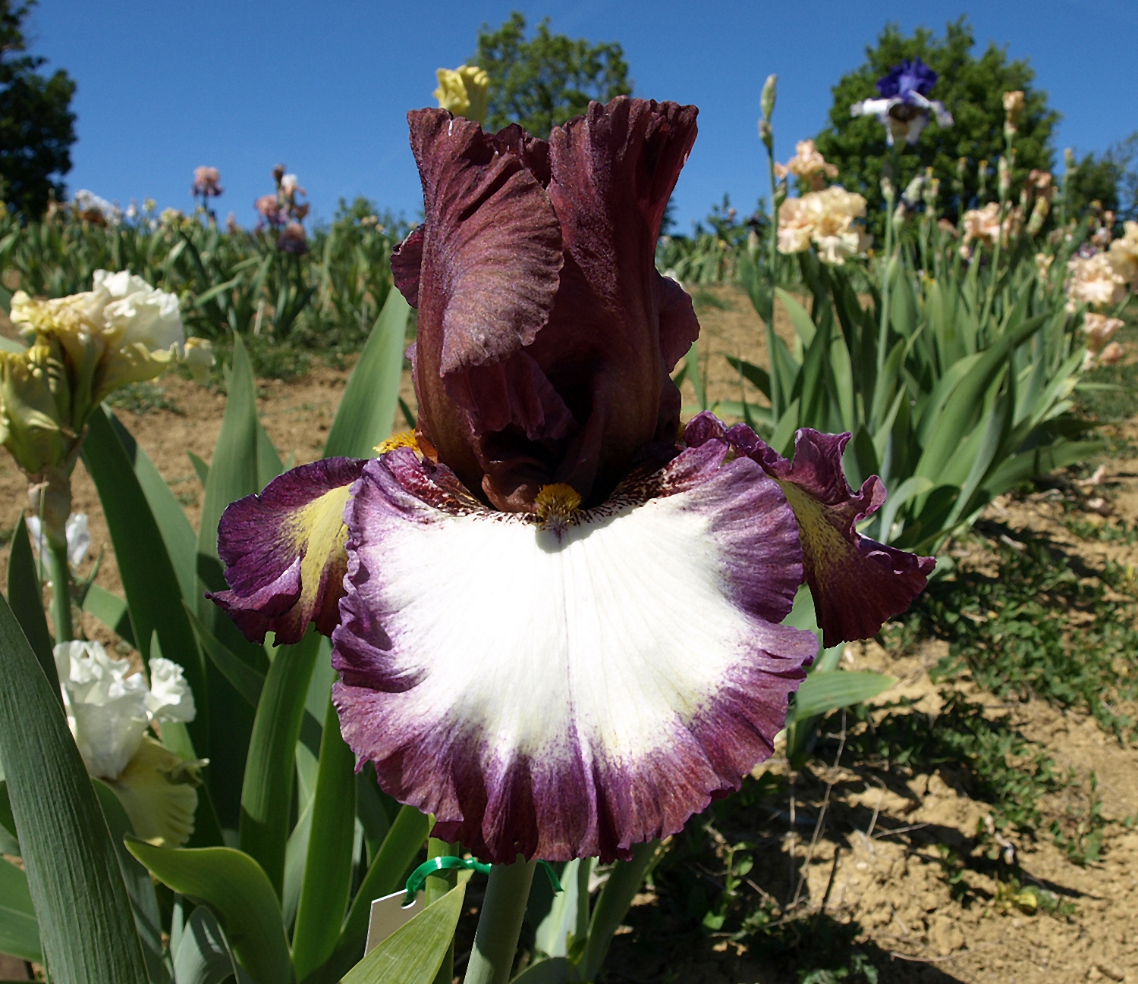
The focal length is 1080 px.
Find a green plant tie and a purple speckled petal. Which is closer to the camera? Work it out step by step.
Green plant tie: at (461, 863), depth ≈ 27.0 cm
Purple speckled petal: at (568, 652), depth ≈ 21.6 cm
Comparison: 21.6 < 27.0
Closer: purple speckled petal
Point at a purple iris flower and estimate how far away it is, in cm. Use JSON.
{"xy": [561, 518], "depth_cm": 23.3}
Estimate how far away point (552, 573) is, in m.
0.223
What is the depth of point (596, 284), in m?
0.238
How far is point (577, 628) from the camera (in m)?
0.218
